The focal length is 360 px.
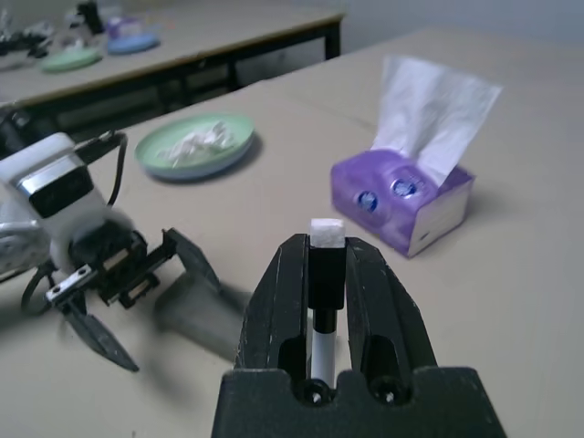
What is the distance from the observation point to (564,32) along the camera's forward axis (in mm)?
1119

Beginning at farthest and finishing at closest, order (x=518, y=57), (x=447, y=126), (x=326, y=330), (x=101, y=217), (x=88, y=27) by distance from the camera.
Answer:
(x=88, y=27), (x=518, y=57), (x=447, y=126), (x=101, y=217), (x=326, y=330)

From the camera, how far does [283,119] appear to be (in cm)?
66.8

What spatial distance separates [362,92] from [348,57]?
262 mm

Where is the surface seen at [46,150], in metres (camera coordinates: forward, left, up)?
(0.245, 0.165, 0.047)

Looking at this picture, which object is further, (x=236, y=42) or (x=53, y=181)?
(x=236, y=42)

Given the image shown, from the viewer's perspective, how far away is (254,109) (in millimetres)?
718

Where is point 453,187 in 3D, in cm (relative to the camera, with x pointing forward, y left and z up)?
(36.1, -16.6, 3.2)

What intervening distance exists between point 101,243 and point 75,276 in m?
0.031

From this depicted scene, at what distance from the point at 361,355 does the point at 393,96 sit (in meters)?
0.338

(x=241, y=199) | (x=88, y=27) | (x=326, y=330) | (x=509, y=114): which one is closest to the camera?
(x=326, y=330)

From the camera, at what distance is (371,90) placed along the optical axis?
0.733m

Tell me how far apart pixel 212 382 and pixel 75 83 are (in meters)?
1.066

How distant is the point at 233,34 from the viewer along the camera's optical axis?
1.284 m

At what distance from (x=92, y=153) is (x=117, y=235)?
0.216 ft

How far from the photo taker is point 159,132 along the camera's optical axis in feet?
2.006

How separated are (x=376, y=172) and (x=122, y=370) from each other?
0.298m

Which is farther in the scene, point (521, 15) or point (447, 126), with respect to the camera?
point (521, 15)

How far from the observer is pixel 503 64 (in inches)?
30.84

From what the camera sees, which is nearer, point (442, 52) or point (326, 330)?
point (326, 330)

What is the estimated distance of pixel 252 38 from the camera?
1.216 meters

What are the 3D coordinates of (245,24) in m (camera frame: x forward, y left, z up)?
(1.390, 0.164, 0.756)

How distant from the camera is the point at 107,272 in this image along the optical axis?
277 mm
